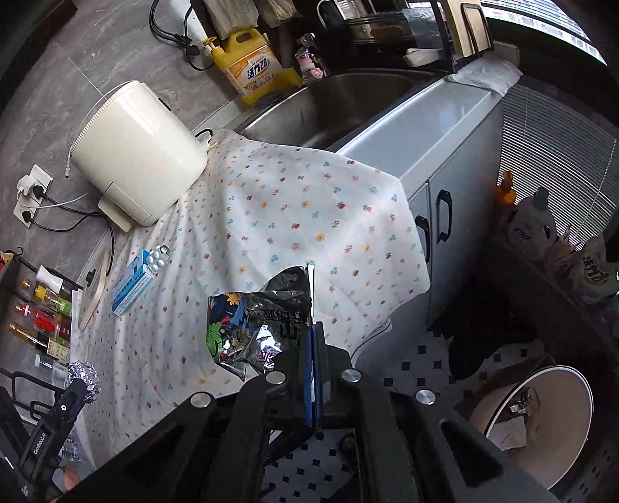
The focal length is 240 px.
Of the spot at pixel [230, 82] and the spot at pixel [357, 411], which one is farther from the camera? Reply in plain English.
The farther one is the spot at pixel [230, 82].
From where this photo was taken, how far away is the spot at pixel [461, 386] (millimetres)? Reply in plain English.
735 mm from the camera.
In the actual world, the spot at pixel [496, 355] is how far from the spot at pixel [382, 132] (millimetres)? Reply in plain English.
Roughly 1021 mm in a straight line.
